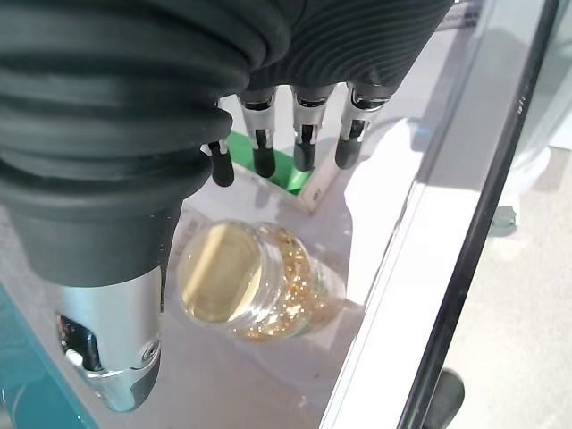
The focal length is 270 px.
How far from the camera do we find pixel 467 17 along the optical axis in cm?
20.4

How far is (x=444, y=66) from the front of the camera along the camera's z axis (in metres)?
0.20

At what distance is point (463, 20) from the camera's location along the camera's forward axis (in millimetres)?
206

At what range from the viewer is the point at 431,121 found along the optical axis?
197 millimetres

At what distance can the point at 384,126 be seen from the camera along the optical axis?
0.21m

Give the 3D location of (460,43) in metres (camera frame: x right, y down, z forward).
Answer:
(0.131, -0.129, 0.202)

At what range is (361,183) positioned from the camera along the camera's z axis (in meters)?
0.20

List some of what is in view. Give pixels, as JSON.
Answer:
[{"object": "jar", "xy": [246, 285]}]

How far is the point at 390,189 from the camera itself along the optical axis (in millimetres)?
194

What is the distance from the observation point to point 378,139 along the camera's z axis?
21.0 centimetres
